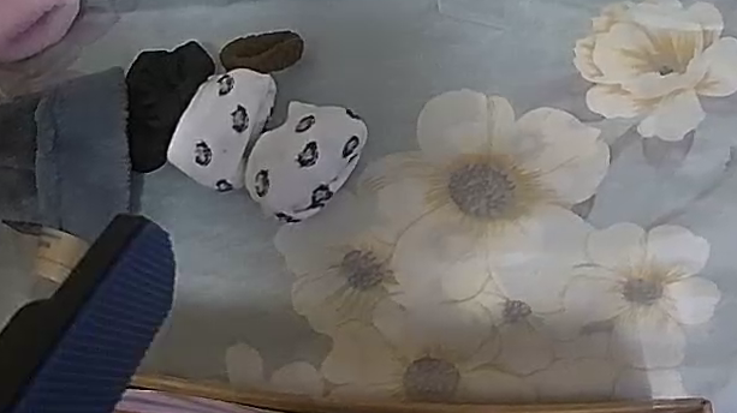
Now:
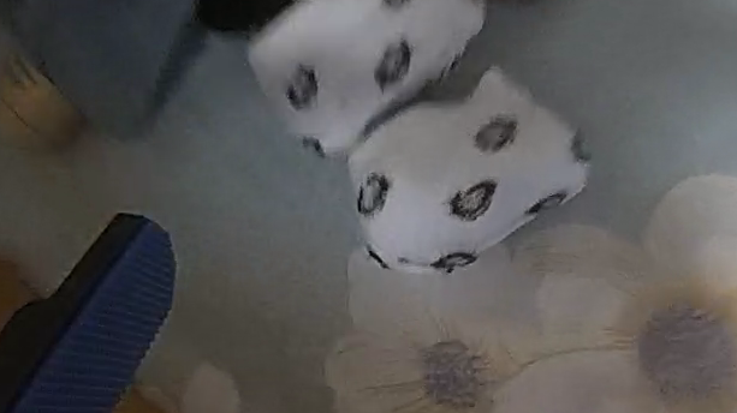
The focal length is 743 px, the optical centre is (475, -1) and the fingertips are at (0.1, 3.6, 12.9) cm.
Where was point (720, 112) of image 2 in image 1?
[419, 66]
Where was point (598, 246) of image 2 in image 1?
[395, 164]
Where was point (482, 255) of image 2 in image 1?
[335, 192]
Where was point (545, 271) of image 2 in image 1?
[375, 191]
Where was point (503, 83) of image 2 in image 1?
[299, 105]
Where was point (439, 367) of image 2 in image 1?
[352, 270]
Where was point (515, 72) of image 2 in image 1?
[304, 99]
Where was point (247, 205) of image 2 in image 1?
[205, 241]
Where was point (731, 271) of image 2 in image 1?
[475, 137]
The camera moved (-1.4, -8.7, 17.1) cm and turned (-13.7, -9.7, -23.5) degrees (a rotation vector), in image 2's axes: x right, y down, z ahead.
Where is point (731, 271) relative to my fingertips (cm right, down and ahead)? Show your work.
Match in image 1: (475, 137)
Lens distortion: too large to triangulate
Depth by eye: about 22.6 cm
Right of the camera: about 8.6 cm
Down from the camera: about 9.2 cm
From the fingertips = (right, down, depth) - fingertips = (8.6, 9.2, 22.6) - (0.1, 3.6, 12.9) = (8.5, 5.6, 9.7) cm
If I closed now, would that point be between the fingertips? no
